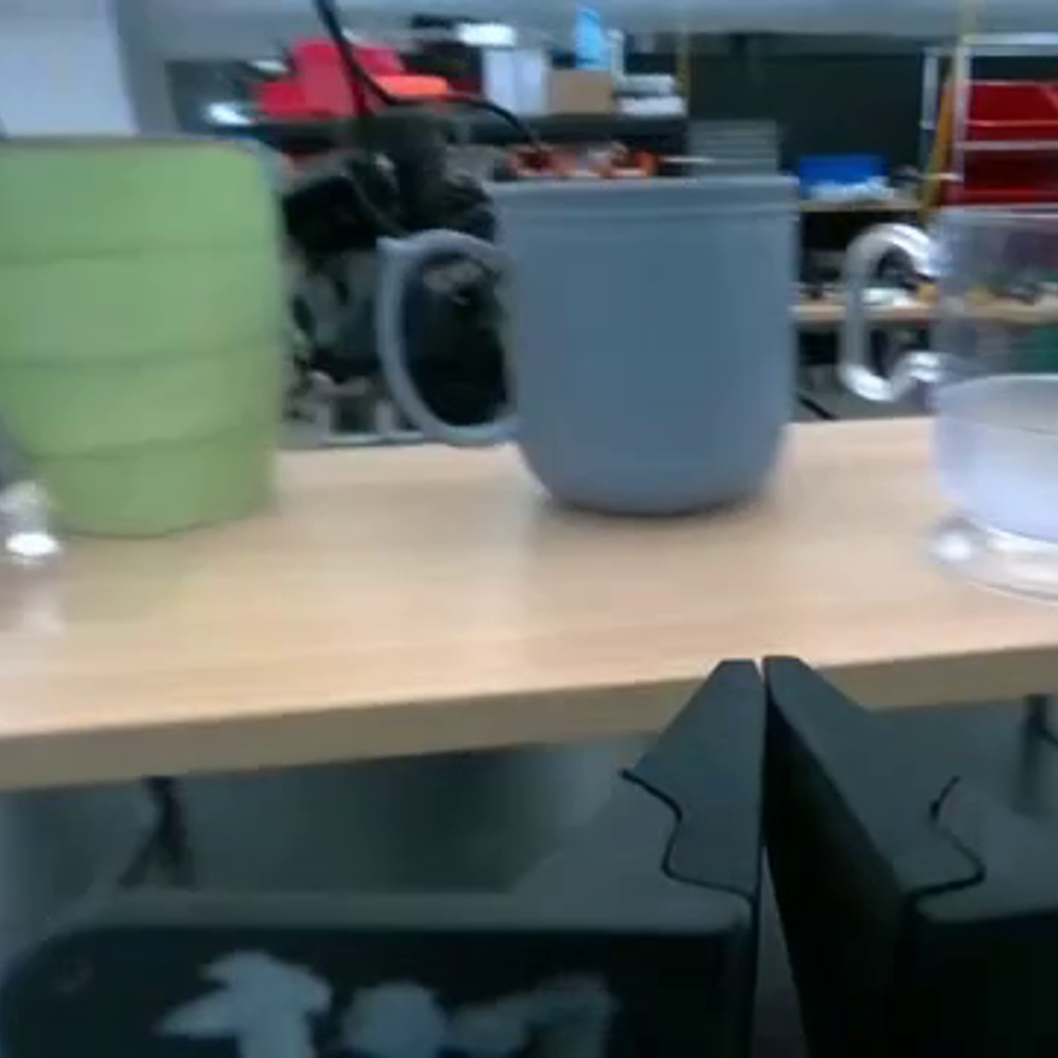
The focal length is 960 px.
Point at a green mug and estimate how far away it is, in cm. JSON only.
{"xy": [86, 283], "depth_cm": 24.1}
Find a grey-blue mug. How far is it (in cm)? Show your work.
Pixel: (642, 265)
Endpoints: (587, 183), (587, 506)
Span in the image = 506 - 183 = 323 px
True span ~ 8.7 cm
Distance from the camera = focal length * true span / span in the image = 960 * 8.7 / 323 = 25.9 cm
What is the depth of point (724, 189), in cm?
24.2
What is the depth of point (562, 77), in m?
2.276
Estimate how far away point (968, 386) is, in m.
0.221
